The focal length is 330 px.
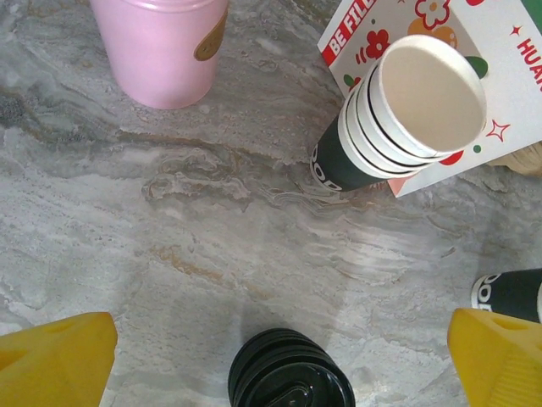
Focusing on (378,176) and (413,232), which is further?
(413,232)

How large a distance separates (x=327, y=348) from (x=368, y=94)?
24.4cm

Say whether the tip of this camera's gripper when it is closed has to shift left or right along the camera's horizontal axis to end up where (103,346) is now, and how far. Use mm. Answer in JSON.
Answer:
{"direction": "left", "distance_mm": 47}

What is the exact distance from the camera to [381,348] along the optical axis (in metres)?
0.347

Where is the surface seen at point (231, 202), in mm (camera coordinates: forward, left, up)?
(338, 44, 2)

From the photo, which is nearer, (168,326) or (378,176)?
(378,176)

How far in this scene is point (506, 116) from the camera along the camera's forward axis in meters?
0.249

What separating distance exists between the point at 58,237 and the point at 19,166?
0.074 m

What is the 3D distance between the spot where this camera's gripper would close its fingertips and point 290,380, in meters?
0.185

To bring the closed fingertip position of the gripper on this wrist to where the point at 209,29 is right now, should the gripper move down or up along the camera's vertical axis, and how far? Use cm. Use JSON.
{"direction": "up", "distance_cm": 16.8}

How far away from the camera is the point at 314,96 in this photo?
39.0 cm

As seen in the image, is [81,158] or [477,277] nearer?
[81,158]

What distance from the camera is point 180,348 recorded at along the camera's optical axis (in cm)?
29.8

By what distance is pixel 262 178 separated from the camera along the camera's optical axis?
352mm

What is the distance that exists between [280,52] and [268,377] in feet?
1.112

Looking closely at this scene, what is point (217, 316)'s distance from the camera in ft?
1.022

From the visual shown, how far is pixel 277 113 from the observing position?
37.3 cm

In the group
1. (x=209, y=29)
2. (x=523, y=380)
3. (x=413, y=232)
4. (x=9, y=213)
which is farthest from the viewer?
(x=413, y=232)

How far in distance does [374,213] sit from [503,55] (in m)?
0.191

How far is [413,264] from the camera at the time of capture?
1.240 feet

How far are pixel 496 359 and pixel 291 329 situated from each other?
27.1 cm

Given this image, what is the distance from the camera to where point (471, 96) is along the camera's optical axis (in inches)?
9.55

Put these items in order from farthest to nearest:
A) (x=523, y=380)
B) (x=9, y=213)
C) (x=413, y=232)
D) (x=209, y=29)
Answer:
(x=413, y=232), (x=9, y=213), (x=209, y=29), (x=523, y=380)

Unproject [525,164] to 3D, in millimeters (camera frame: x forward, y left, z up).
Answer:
(378, -288, 46)

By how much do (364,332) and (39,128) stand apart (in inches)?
14.77

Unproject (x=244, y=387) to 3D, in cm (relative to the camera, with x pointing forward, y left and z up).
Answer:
(23.6, 2.2, -13.1)

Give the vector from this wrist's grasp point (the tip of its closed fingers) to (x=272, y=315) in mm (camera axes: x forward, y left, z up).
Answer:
(232, 4, -74)
